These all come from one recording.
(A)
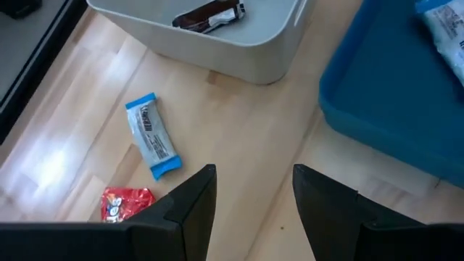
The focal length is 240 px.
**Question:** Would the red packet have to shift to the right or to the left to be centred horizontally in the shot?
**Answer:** right

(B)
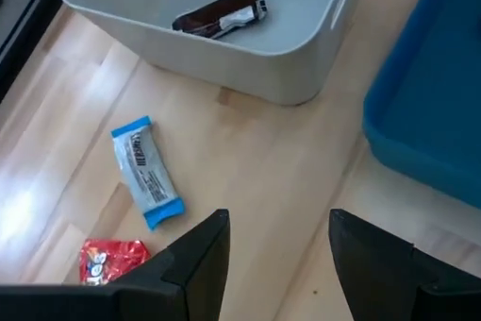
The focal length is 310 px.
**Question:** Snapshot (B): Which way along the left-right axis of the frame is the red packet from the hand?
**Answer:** left

